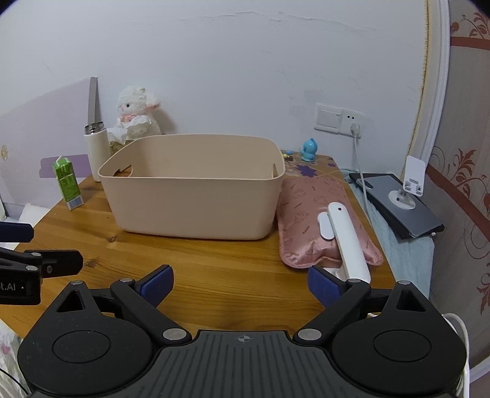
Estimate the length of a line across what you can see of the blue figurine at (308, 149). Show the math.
Physical span ≈ 7.1 cm
Edges: (305, 161), (312, 138)
Span in the image = √((312 − 305)² + (161 − 138)²) = 24 px
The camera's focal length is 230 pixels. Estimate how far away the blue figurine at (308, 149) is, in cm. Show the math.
Distance from the camera = focal length × physical span ÷ span in the image = 230 × 7.1 ÷ 24 = 68.0 cm
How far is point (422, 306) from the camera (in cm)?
6.2
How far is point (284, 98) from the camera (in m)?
0.63
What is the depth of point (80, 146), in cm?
64.9
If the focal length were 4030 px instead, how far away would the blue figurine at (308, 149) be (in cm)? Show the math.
Distance from the camera = focal length × physical span ÷ span in the image = 4030 × 7.1 ÷ 24 = 1192.2 cm
